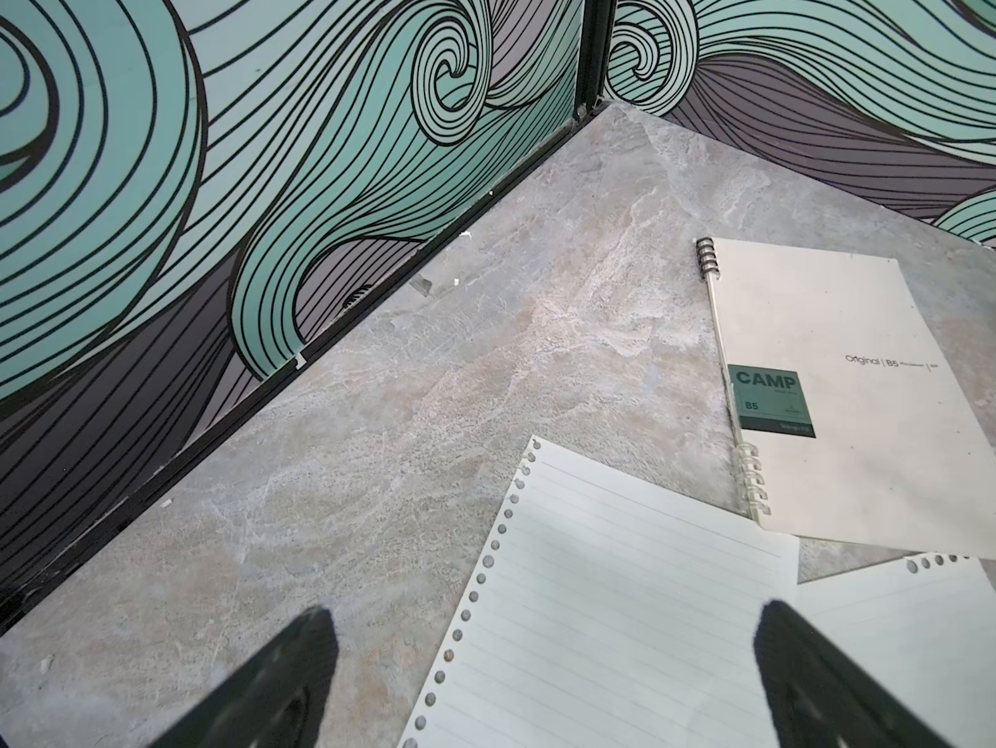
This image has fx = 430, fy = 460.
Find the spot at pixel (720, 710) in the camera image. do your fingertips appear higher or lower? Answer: Higher.
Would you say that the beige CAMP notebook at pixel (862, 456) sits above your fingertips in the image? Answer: Yes.
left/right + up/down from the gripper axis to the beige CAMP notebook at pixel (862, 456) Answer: Right by 22.5 cm, down by 9.5 cm.
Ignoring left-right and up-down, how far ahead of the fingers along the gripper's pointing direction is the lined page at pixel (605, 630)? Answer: 8.8 cm.
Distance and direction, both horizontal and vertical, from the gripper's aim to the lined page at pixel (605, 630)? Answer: Right by 3.3 cm, down by 13.4 cm.
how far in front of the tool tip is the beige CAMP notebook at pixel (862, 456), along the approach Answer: 18.1 cm.
